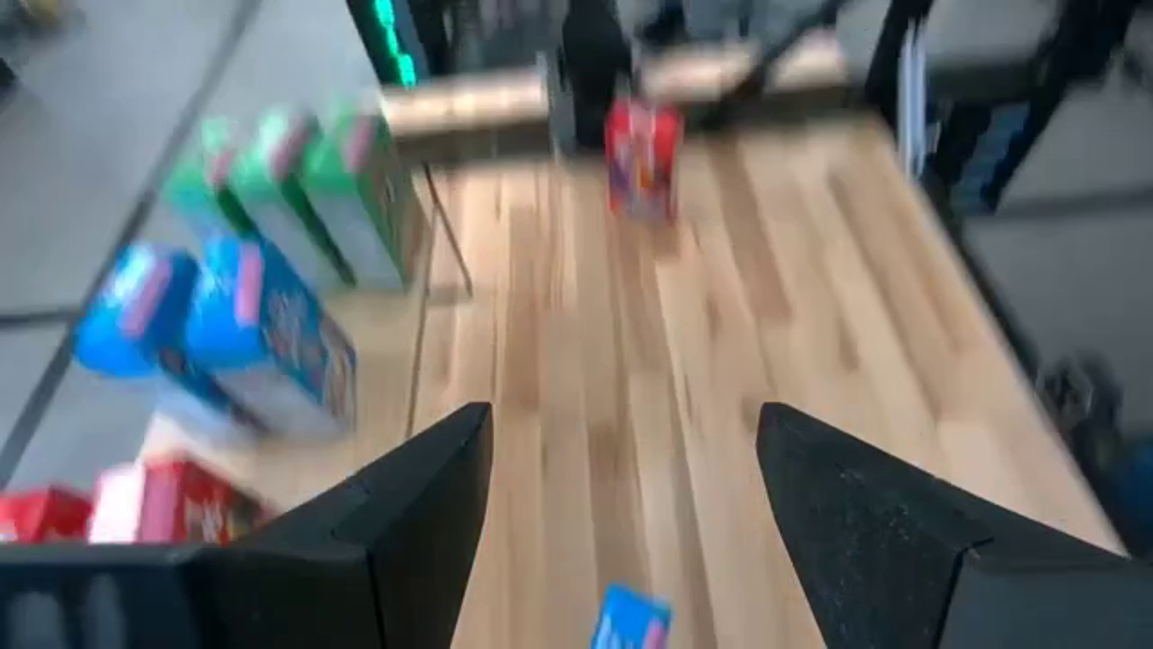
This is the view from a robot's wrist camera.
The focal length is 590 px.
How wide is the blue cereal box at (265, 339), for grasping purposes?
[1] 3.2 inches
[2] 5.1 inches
1
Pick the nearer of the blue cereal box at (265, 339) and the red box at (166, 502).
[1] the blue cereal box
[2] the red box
2
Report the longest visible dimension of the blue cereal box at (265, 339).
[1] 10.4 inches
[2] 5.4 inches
2
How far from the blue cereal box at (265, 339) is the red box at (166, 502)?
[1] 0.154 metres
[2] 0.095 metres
2
